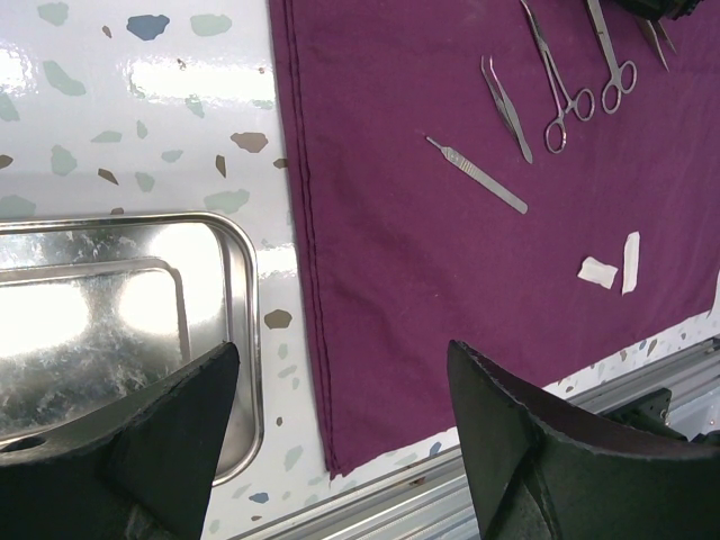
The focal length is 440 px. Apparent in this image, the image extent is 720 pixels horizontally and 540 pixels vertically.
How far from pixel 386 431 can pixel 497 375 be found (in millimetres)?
273

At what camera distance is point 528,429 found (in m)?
0.08

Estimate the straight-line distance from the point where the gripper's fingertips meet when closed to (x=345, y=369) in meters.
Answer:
0.18

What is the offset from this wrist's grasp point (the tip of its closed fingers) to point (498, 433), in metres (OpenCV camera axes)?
(0.037, 0.010, -0.053)

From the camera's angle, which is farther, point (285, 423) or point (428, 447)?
point (428, 447)

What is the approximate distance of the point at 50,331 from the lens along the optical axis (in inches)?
8.90

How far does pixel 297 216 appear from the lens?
0.28 metres

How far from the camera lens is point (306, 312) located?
0.30 m

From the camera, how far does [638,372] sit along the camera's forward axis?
57.7 centimetres

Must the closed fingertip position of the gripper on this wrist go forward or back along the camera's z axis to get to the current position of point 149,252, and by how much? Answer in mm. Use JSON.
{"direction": "forward", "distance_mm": 93}

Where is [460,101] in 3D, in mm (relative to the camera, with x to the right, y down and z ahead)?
(67, -123, 313)

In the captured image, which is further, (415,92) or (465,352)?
(415,92)

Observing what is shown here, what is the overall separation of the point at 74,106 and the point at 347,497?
1.113 feet

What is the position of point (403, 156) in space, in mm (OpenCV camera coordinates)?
(25, -80, 302)

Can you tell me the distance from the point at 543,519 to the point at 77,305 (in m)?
0.24

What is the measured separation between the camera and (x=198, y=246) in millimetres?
253

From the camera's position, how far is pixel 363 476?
1.218ft

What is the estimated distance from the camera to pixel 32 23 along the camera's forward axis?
193 millimetres

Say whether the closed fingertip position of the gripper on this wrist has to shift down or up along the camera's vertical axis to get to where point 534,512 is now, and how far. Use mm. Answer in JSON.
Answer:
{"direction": "down", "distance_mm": 18}

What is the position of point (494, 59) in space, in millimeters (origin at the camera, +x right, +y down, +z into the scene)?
(93, -157, 318)

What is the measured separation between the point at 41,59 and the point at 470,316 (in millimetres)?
326

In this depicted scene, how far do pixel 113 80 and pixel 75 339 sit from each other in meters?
0.14

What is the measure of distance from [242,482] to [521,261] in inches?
11.40

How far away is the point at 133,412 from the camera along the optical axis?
0.288 ft

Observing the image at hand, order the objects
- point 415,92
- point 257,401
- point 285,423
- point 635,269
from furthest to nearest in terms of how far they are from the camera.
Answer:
point 635,269 → point 285,423 → point 415,92 → point 257,401

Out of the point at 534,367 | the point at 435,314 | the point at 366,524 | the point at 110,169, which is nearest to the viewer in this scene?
the point at 110,169

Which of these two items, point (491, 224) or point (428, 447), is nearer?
point (491, 224)
